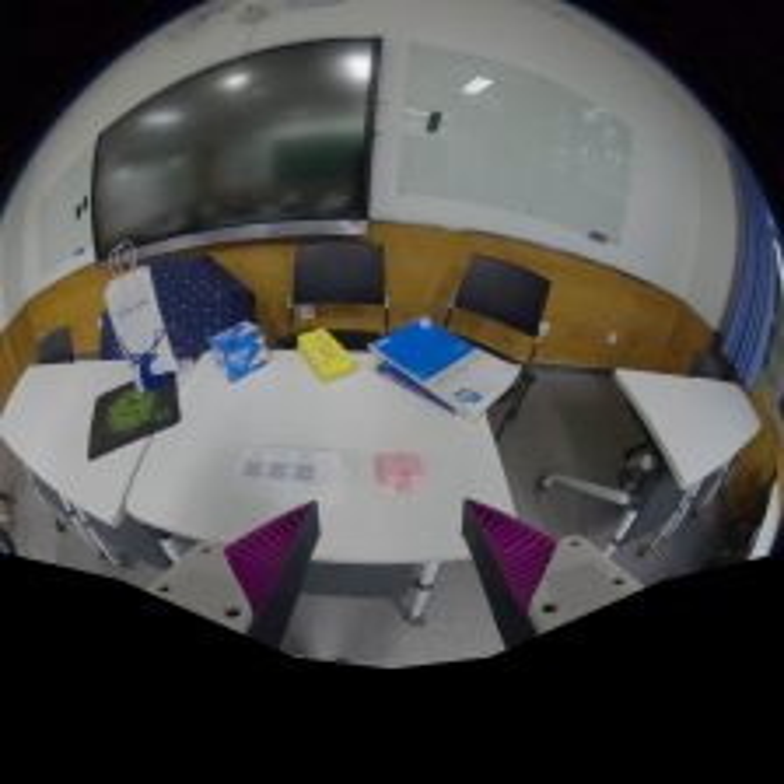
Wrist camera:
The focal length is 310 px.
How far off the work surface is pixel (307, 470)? around 1 inch
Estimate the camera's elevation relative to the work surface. around 17 inches
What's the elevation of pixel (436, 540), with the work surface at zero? around 0 inches
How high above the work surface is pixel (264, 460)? around 1 inch
